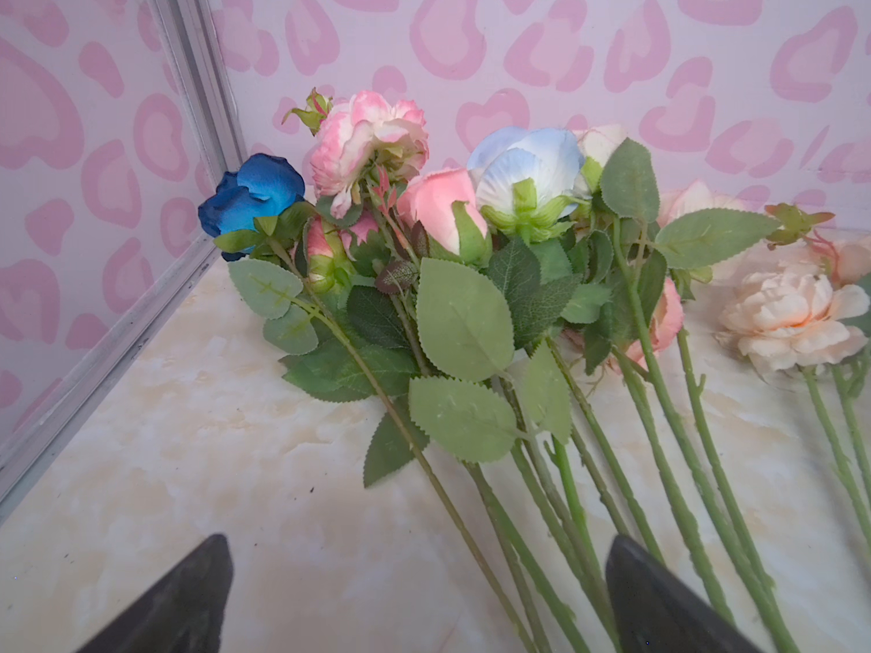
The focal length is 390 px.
If the camera pans left, will the dark blue bloom drift toward the middle of the frame?
yes
If the gripper moved sideways into the dark blue bloom, which side of the gripper, right or left, would trail behind the contact, as the camera sees it?
right
